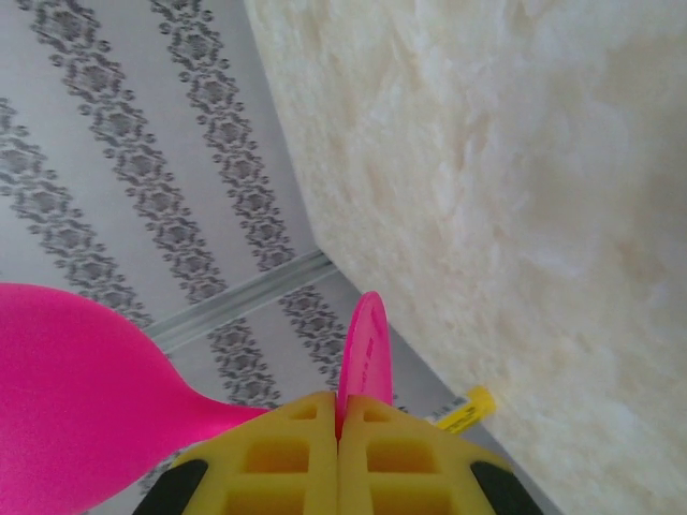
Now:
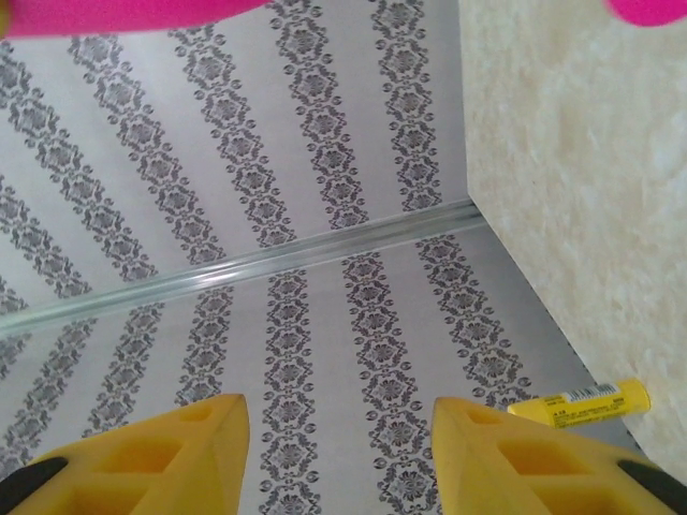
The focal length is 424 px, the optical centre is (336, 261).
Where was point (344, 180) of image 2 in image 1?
[193, 253]
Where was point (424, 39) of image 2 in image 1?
[243, 111]
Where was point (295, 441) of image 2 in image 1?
out of view
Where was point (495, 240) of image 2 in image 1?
[351, 282]
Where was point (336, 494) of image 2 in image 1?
out of view
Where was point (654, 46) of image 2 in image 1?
[412, 113]
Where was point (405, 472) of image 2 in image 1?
out of view
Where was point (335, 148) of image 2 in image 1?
[177, 223]
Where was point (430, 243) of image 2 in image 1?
[293, 297]
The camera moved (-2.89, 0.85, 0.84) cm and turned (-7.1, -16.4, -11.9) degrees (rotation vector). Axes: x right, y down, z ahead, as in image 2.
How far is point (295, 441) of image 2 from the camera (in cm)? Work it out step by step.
Same point in image 1: out of view, so can't triangulate
Estimated depth ≈ 51.6 cm
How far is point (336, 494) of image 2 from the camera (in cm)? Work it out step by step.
Same point in image 1: out of view, so can't triangulate
Estimated depth ≈ 45.9 cm
